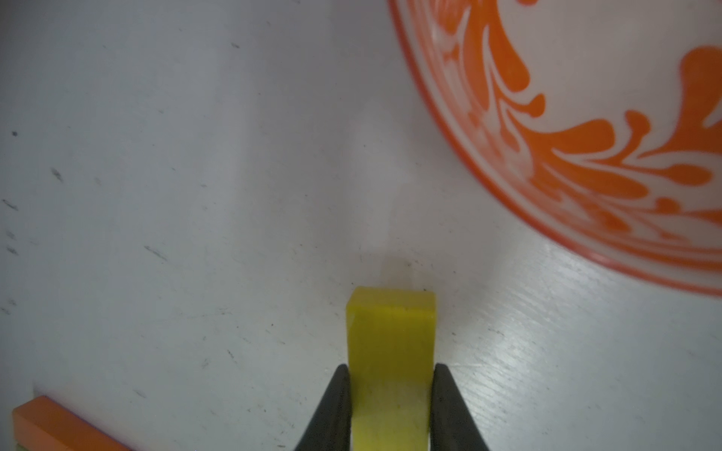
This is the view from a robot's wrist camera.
Prompt: Give the depth of the orange-patterned bowl at (x=586, y=137) relative to the camera. Roughly is fine. Reply in plain English.
Response: Roughly 8 cm.

Prompt: Pixel (x=214, y=183) vs pixel (x=142, y=373), which is nearer the lens? Reply in plain English.
Response: Pixel (x=214, y=183) sits closer.

Prompt: Identify the one closer to the camera: pixel (x=533, y=23) or pixel (x=219, y=186). Reply in plain English.
Response: Pixel (x=533, y=23) is in front.

Prompt: what's the real distance the orange-patterned bowl at (x=586, y=137) to pixel (x=301, y=307)
Roughly is fine. Reply in plain English.
Response: Approximately 12 cm.

Prompt: Pixel (x=219, y=186) is how far from pixel (x=533, y=23)? Roughly is fine. Reply in plain English.
Response: roughly 13 cm

